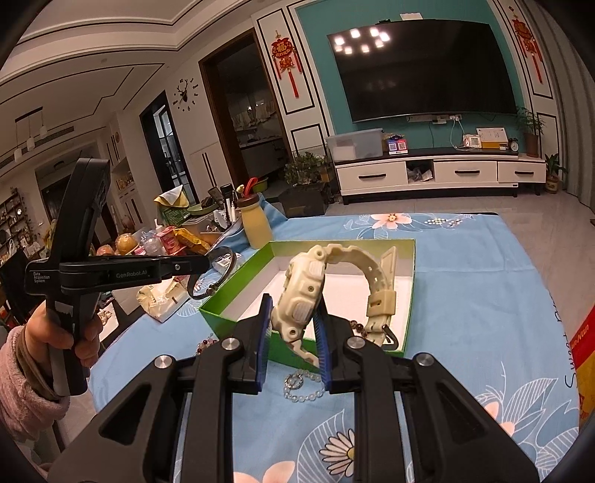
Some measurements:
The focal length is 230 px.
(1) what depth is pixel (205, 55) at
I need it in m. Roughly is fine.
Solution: 2.02m
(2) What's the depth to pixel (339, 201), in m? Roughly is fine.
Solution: 2.13m
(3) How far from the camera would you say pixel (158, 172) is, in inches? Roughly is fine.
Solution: 133in
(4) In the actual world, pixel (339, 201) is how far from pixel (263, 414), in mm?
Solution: 2062mm
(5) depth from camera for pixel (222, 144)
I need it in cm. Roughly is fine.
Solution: 257cm
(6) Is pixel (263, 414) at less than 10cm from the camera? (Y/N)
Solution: N
